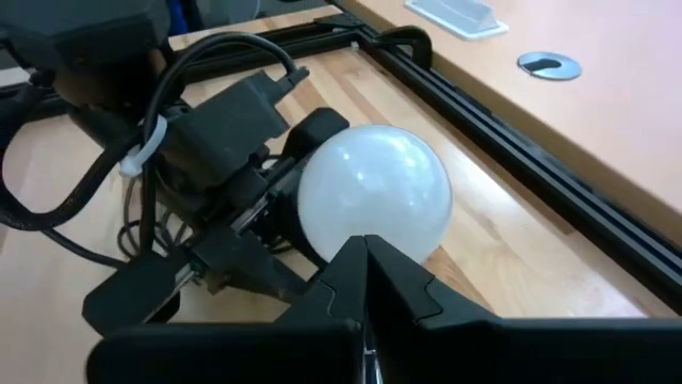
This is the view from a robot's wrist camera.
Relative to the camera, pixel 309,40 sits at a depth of 50.7 cm.
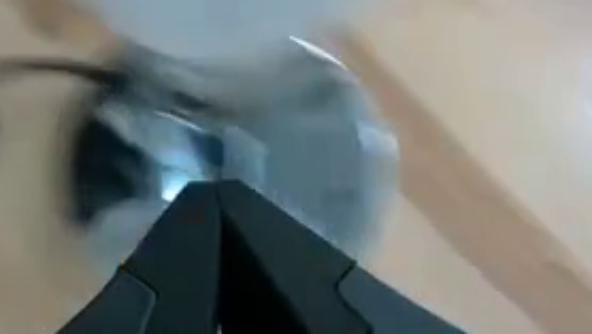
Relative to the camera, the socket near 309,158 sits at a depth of 22.6 cm.
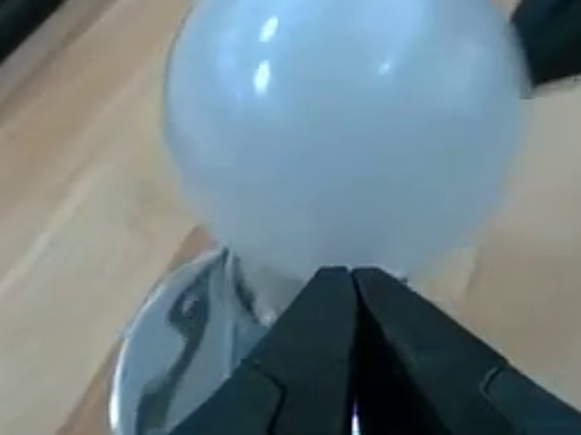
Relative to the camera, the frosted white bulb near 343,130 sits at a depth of 12.1 cm.
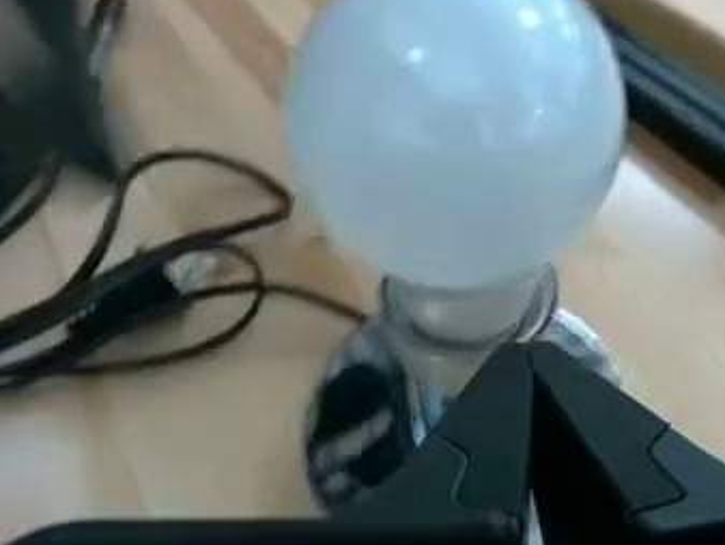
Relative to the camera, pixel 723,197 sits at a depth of 27.0 cm.
